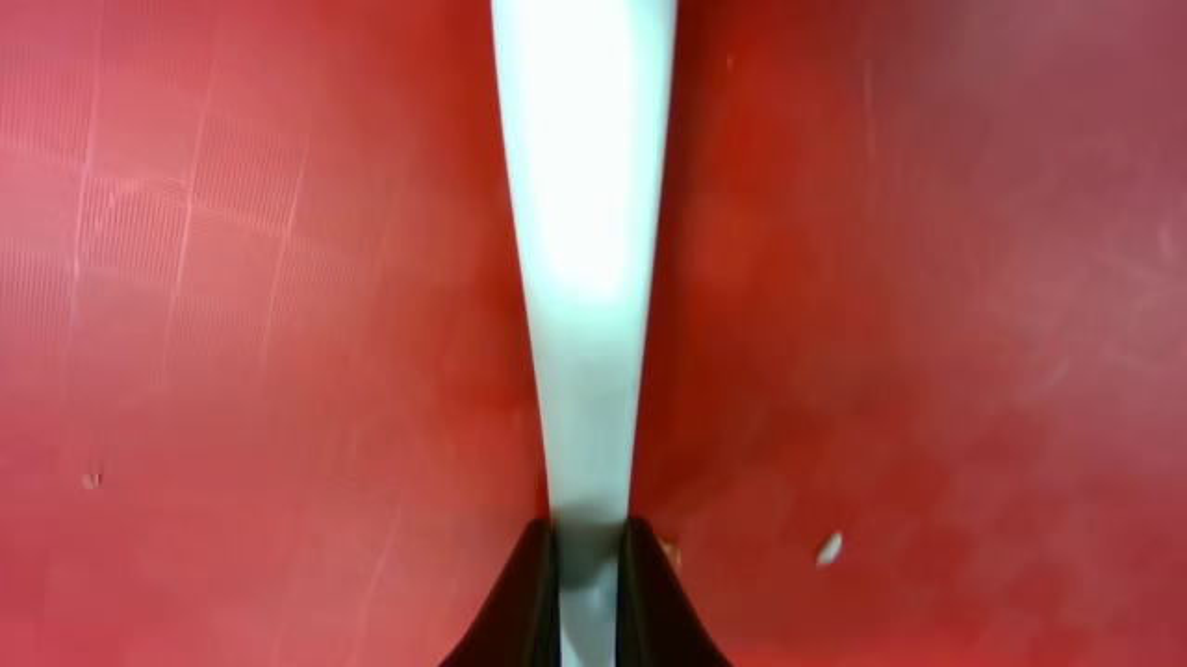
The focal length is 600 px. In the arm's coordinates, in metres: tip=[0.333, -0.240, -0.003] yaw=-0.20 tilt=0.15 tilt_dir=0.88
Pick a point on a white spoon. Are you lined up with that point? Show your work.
White spoon: at (585, 278)
Spot straight below the gripper: (588, 547)
Gap right in the image ≈ -0.001 m
Gap up in the image ≈ 0.044 m
Image right, in the arm's axes = (cos(yaw), sin(yaw)) = (cos(-0.20), sin(-0.20)) = (0.980, -0.199)
Image up, in the arm's axes = (-sin(yaw), cos(yaw)) = (0.199, 0.980)
Move = gap right · image right + gap up · image up = -0.001 · (0.980, -0.199) + 0.044 · (0.199, 0.980) = (0.008, 0.043) m
Goal = tip + move = (0.333, -0.240) + (0.008, 0.043) = (0.341, -0.197) m
Distance to move = √(0.008² + 0.043²) = 0.044 m
Lined up (within 0.02 m)? 0.044 ≥ 0.02, so no
